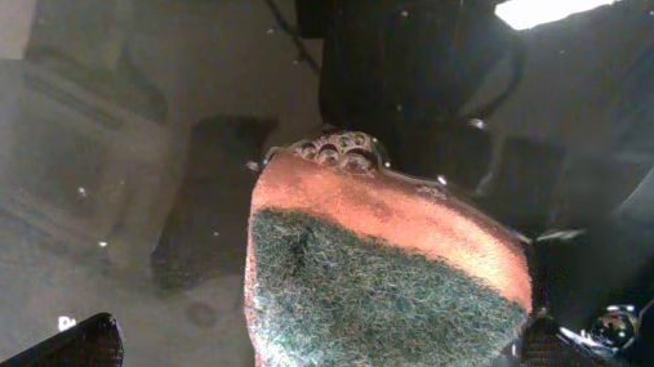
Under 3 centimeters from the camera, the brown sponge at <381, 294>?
No
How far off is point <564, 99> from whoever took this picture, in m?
0.081
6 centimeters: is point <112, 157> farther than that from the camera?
Yes
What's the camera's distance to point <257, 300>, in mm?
80
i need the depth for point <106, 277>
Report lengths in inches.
4.4
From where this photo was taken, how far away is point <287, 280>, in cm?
7.9
